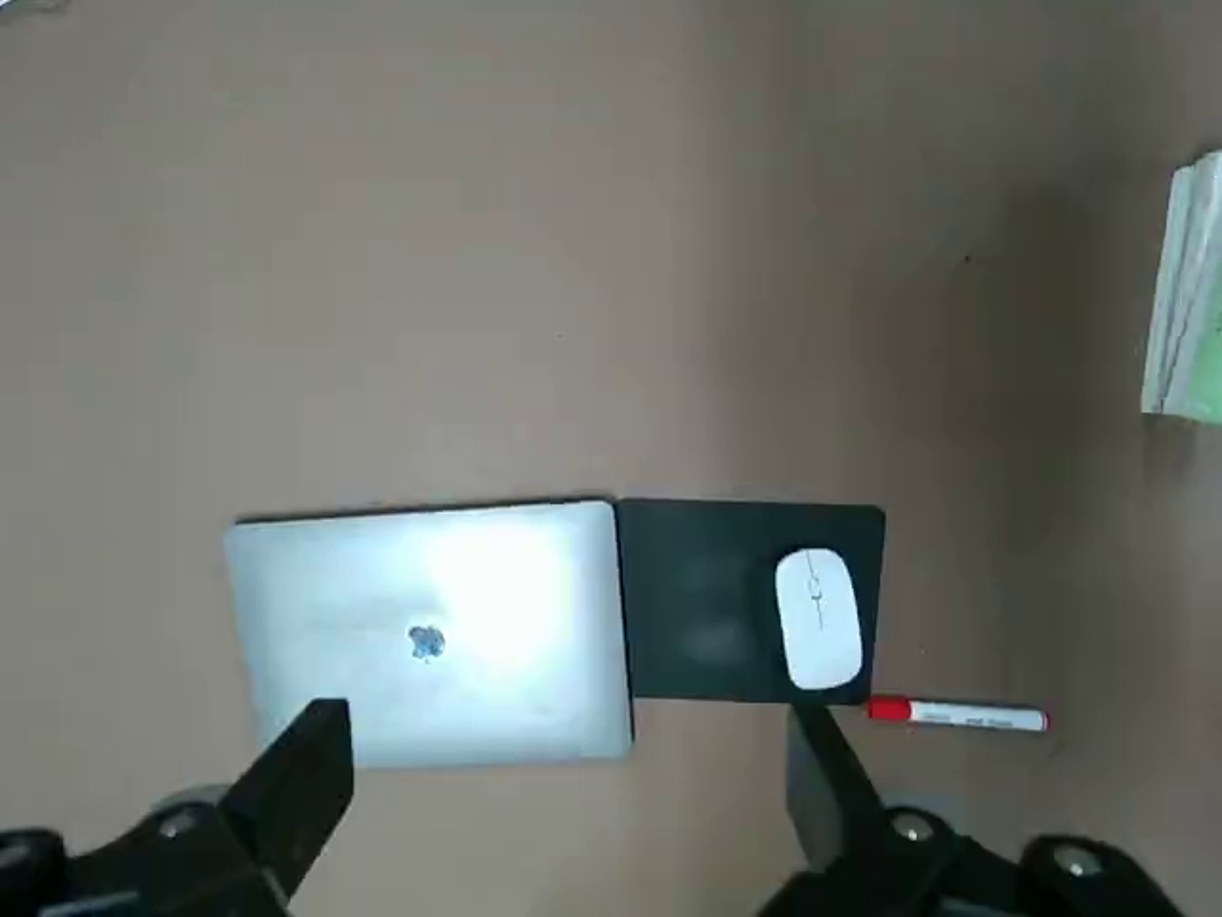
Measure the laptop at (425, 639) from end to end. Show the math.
Actual size ≈ 30.3 cm
Edges: (245, 651), (623, 627)
Size in the image = √((623 − 245)² + (651 − 627)²) = 379 px
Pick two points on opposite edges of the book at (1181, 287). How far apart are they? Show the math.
Actual size ≈ 17.4 cm
Edges: (1181, 169), (1181, 415)
Size in the image = 415 − 169 = 246 px
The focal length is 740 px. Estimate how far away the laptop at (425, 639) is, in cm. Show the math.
Depth = focal length × actual size ÷ size in the image = 740 × 30.3 ÷ 379 = 59.2 cm
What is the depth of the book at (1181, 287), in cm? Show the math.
Depth = focal length × actual size ÷ size in the image = 740 × 17.4 ÷ 246 = 52.3 cm
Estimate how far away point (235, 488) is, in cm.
57.6
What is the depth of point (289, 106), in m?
0.530
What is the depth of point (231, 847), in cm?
9.1
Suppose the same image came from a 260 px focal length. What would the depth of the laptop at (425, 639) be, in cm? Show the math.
Depth = focal length × actual size ÷ size in the image = 260 × 30.3 ÷ 379 = 20.8 cm
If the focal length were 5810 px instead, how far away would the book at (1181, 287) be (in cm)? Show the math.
Depth = focal length × actual size ÷ size in the image = 5810 × 17.4 ÷ 246 = 411.0 cm
